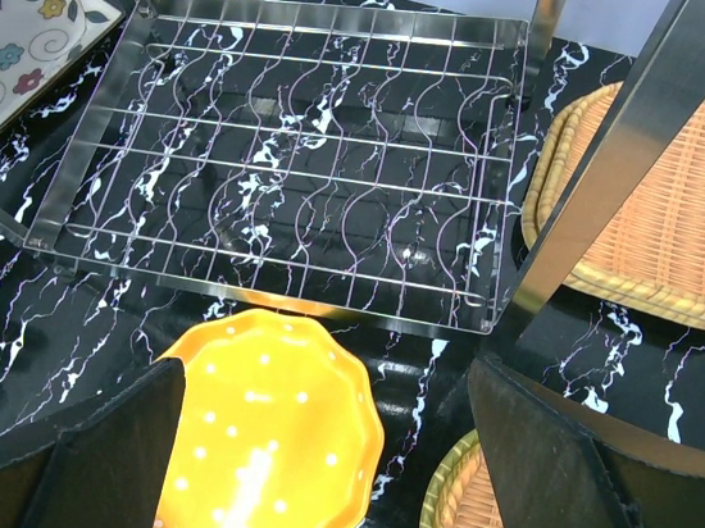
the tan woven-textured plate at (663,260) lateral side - Right
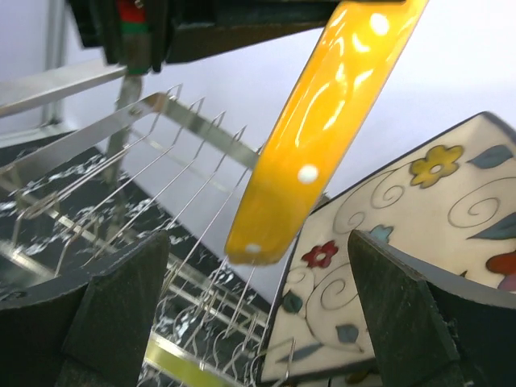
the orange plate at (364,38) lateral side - Right
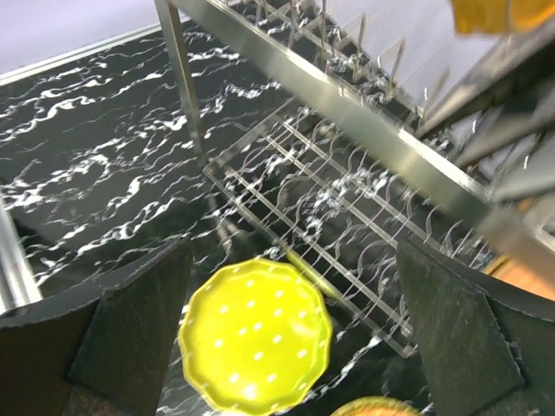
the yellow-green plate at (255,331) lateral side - Left
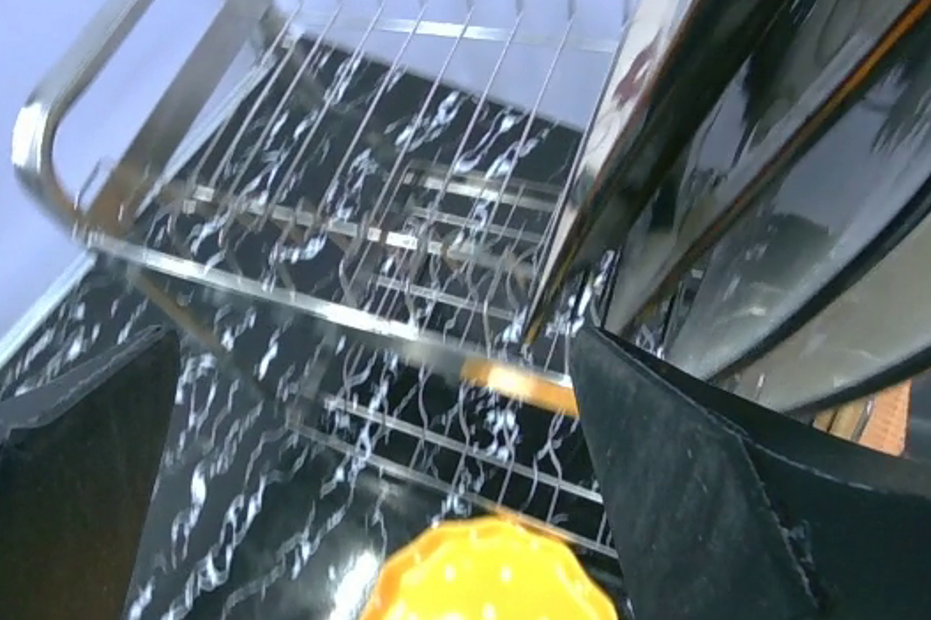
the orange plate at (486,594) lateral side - Right
